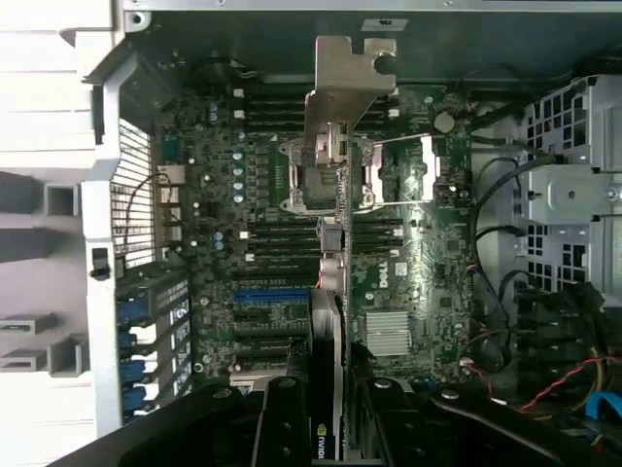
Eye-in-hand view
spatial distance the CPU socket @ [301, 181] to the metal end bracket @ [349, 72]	264mm
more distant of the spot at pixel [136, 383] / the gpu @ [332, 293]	The spot at pixel [136, 383]
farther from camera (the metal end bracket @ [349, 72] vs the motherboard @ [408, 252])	The motherboard
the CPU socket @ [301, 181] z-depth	377mm
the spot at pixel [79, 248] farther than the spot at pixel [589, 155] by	77mm
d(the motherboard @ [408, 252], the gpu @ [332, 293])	251mm
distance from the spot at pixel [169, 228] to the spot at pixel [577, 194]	356mm
